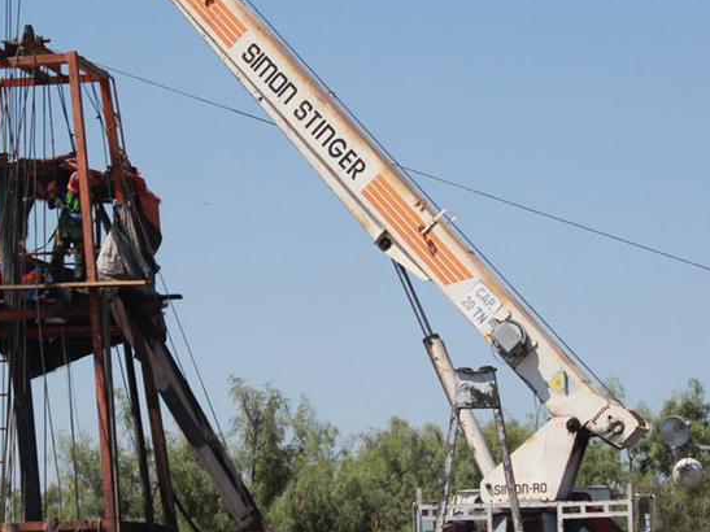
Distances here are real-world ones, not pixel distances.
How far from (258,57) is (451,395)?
15.7ft

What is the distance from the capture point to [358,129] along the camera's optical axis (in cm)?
2348

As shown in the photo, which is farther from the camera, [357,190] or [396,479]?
[396,479]

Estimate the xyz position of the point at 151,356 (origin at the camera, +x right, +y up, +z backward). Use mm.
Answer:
(-2477, -1097, -25265)

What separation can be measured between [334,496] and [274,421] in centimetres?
249

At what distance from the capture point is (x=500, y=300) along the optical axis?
73.6ft

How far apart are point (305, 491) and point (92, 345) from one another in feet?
59.0

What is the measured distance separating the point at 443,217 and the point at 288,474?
2196 cm

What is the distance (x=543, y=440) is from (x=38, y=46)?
8.04 meters

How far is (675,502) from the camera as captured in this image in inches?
2081

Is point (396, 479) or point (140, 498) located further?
point (396, 479)

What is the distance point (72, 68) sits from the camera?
81.6ft

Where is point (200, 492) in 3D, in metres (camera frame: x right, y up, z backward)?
(-3.01, -4.41, -40.48)

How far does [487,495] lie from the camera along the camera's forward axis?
2154cm

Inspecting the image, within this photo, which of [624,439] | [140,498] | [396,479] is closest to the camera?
[624,439]

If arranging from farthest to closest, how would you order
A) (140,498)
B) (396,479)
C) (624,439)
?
(396,479), (140,498), (624,439)

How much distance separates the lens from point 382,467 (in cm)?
5122

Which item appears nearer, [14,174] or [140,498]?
[14,174]

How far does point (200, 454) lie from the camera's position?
25.5m

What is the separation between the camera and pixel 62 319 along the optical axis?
82.2ft

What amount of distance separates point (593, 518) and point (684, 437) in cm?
214

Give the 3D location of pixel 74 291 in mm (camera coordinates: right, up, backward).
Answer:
(-3359, -304, -24910)

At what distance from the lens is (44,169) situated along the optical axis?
84.2 feet
